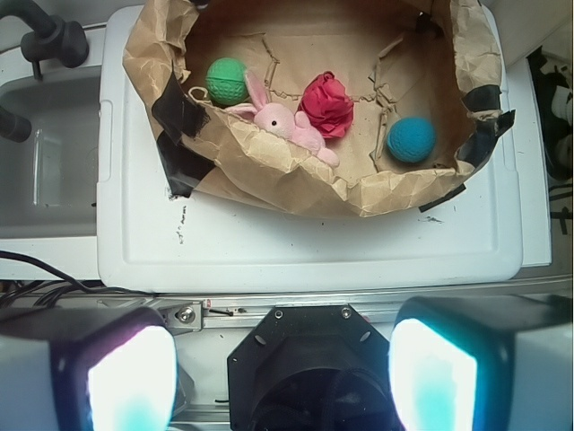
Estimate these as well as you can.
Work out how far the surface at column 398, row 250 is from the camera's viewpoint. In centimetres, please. 28.2 centimetres
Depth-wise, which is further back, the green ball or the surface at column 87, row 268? the surface at column 87, row 268
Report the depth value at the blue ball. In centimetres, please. 25.5 centimetres
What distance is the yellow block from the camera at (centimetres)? not in view
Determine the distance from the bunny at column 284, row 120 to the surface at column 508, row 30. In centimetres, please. 23.5 centimetres
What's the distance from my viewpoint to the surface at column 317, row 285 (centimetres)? 28.0 centimetres
